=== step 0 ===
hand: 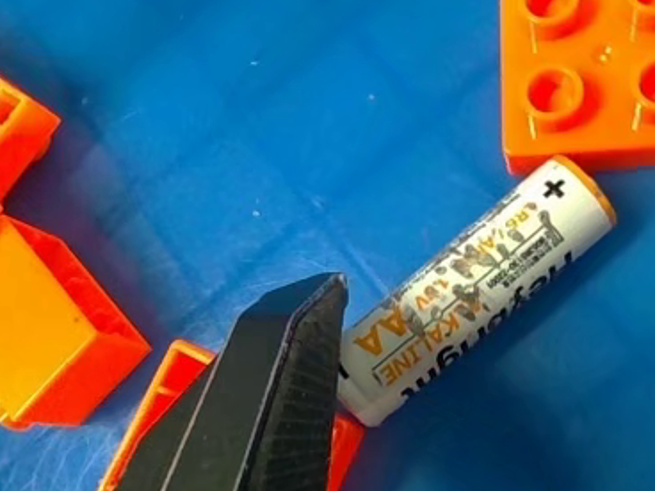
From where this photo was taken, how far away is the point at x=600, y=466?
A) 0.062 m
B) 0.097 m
B

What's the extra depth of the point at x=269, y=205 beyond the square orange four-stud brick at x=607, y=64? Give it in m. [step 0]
0.024 m

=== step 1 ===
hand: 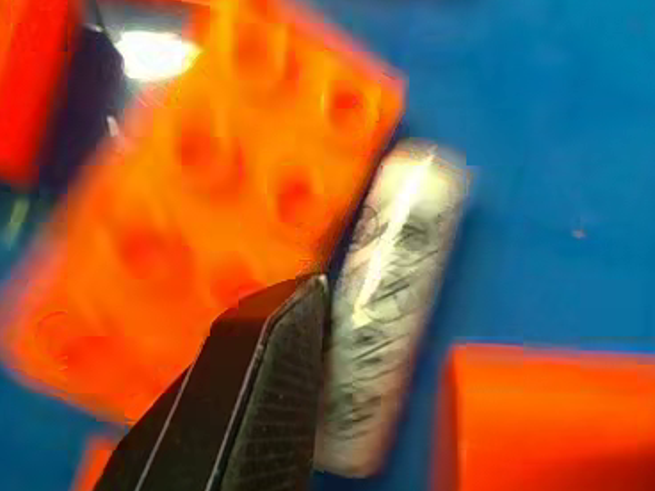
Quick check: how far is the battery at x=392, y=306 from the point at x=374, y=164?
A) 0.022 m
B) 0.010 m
A

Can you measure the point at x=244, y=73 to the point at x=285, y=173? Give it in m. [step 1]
0.016 m

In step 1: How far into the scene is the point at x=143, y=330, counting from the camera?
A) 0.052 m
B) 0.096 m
B

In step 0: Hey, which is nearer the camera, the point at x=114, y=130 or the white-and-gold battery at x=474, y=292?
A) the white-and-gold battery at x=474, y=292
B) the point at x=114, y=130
A

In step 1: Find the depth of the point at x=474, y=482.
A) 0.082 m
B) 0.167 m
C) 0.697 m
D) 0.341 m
A

